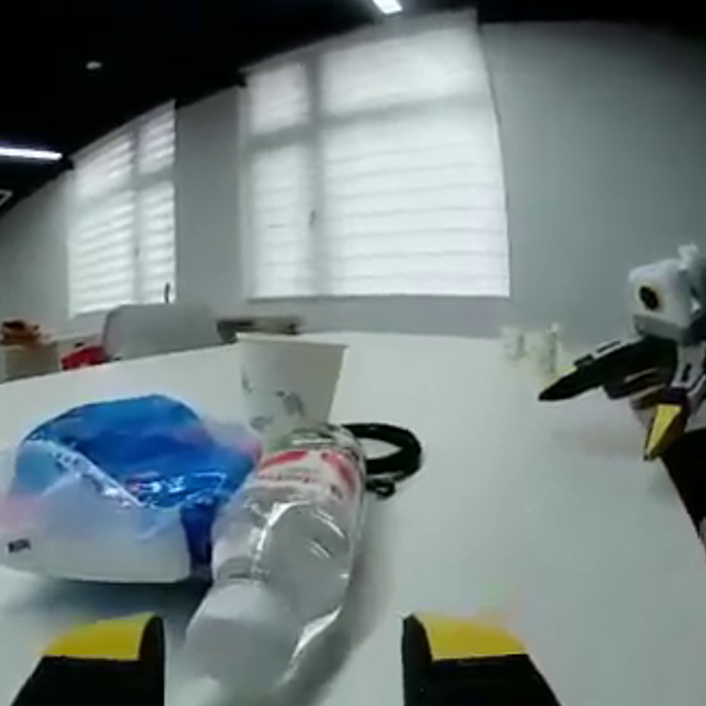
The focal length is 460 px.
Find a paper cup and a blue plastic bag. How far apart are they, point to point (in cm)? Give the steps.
Paper cup: pixel (290, 376), depth ~ 28.4 cm
Blue plastic bag: pixel (113, 491), depth ~ 15.3 cm
Offset across the image ~ 7.8 cm
Depth offset = 28.4 - 15.3 = 13.1 cm
Distance = sqrt(offset across the image**2 + depth offset**2) = sqrt(7.8**2 + 13.1**2) = 15.2 cm
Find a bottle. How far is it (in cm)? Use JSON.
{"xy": [286, 538], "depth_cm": 15.2}
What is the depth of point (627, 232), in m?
1.714
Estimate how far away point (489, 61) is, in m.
1.833
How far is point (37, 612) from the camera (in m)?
0.173
